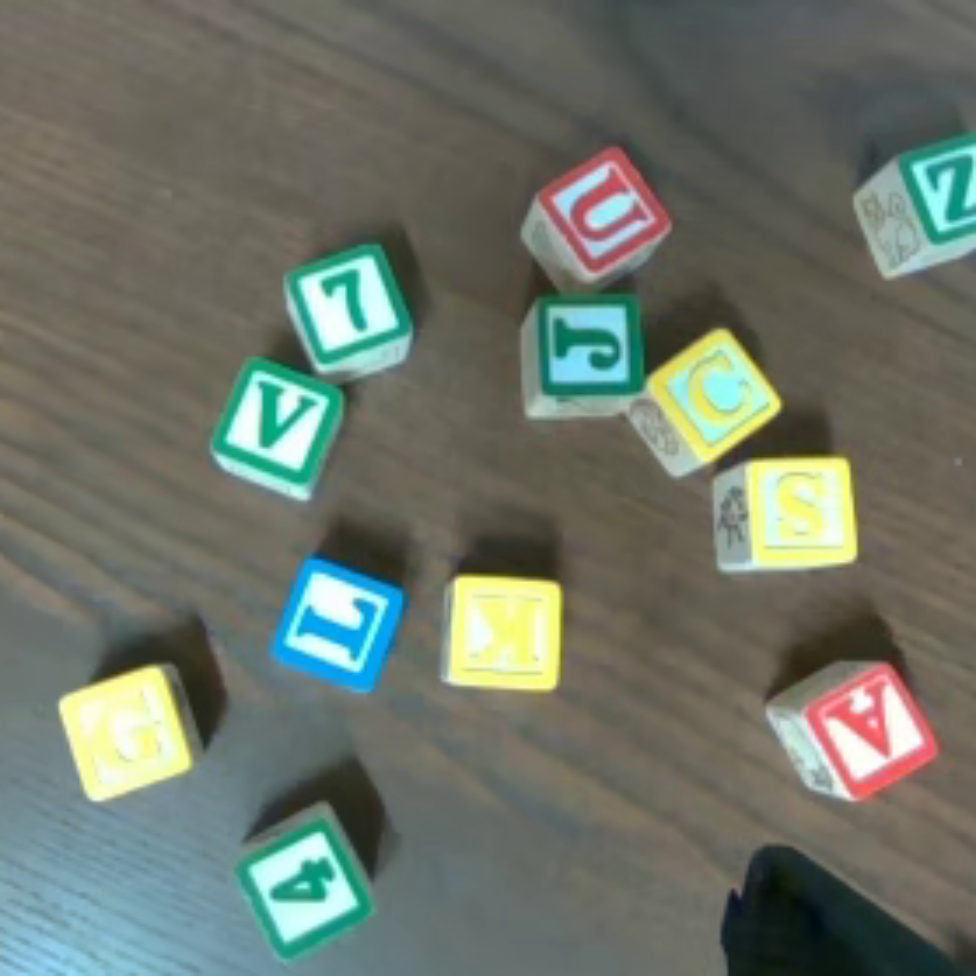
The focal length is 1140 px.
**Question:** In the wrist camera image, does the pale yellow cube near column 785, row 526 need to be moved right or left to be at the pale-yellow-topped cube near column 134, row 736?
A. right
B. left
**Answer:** B

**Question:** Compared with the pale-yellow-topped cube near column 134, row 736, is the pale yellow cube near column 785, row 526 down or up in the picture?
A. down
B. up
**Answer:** B

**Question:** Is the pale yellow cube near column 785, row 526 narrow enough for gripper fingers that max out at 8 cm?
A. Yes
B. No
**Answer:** A

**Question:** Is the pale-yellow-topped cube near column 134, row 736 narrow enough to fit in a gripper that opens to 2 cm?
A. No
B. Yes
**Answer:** A

